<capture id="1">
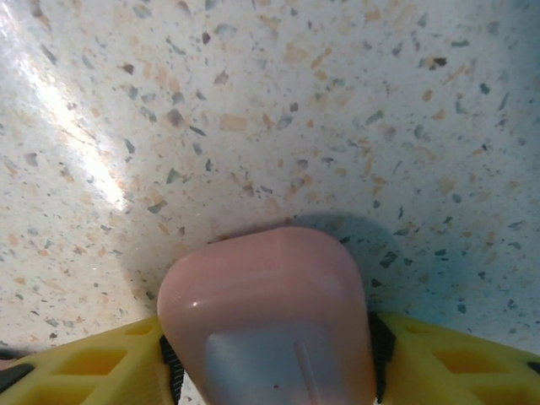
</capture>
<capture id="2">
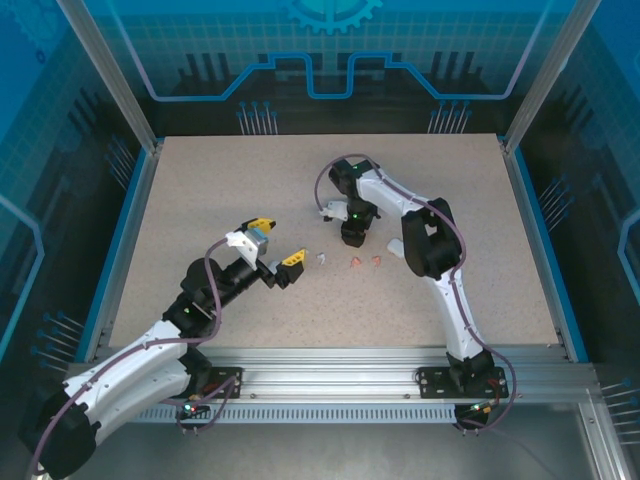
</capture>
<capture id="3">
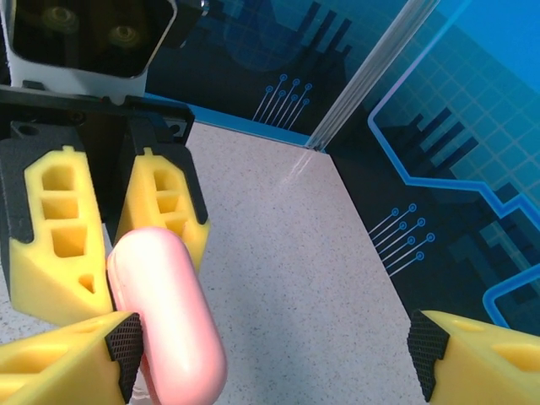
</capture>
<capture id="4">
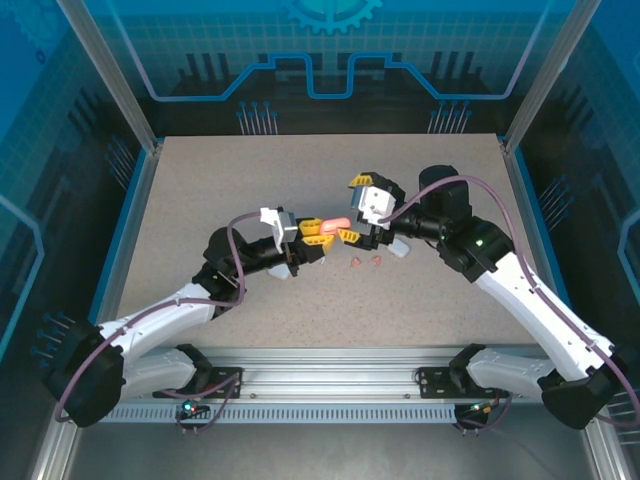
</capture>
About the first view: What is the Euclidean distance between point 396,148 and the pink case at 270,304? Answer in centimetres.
Approximately 4.0 cm.
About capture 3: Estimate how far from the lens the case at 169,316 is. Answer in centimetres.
Close to 9.5 cm.
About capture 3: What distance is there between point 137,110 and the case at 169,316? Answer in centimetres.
9.6 cm
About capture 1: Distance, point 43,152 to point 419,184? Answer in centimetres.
approx 8.0 cm
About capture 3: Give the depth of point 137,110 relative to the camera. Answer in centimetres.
Close to 14.8 cm.
